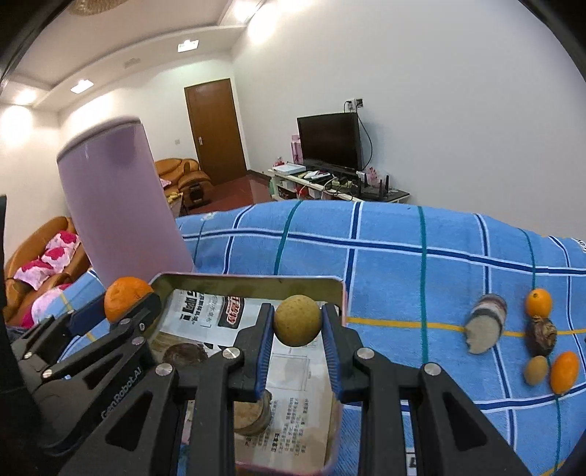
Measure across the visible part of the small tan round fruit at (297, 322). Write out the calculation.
Physical size ≈ 2.7 cm
Opposite edges: (297, 294), (297, 346)
Size in pixels = 346 - 294 = 52 px
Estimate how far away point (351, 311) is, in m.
0.206
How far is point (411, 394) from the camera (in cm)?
6.0
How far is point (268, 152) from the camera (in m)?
3.105
